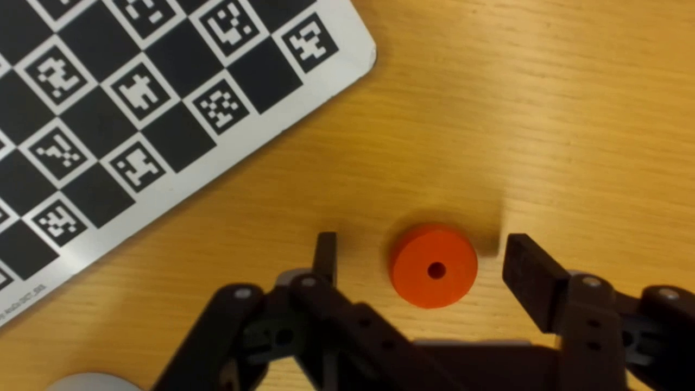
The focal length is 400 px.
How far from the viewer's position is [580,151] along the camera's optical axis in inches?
6.53

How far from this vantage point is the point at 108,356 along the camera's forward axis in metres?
0.184

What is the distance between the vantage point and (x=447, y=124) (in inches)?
6.32

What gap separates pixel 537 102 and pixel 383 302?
0.352ft

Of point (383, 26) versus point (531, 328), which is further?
point (531, 328)

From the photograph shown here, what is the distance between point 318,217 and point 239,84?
62 millimetres

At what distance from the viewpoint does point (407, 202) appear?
0.555 ft

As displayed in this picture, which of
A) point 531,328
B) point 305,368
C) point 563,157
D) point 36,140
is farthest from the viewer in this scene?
point 531,328

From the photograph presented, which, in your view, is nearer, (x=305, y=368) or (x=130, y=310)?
(x=305, y=368)

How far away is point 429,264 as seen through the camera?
0.167 m

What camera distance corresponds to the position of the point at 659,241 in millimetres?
179

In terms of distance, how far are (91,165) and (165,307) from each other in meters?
0.068

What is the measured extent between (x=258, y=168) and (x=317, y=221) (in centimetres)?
3.4

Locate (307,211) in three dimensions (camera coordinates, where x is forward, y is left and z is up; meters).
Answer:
(0.168, 0.018, -0.006)

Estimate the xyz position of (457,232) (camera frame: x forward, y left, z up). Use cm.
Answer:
(16.7, -4.6, -1.5)

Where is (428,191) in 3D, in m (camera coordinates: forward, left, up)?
(0.168, -0.033, 0.003)

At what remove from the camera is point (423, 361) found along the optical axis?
0.261 feet

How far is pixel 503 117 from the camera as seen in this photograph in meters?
0.161

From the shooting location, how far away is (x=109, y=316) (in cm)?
17.8

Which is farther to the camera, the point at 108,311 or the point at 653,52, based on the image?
the point at 108,311

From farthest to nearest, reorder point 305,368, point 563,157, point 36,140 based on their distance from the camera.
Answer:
point 563,157 → point 36,140 → point 305,368

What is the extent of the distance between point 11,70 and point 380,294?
0.537 ft
